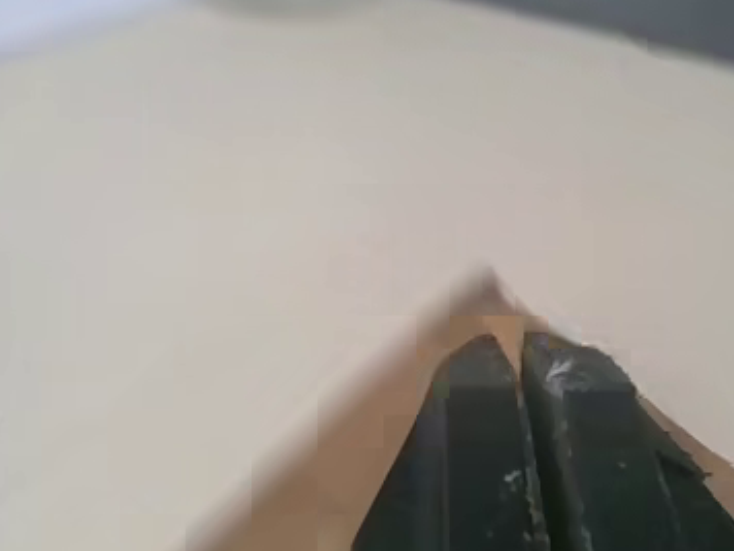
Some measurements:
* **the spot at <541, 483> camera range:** 7 cm
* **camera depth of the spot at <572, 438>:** 7 cm
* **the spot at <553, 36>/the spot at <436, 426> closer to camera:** the spot at <436, 426>
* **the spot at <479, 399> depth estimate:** 8 cm
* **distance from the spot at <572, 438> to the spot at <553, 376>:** 1 cm
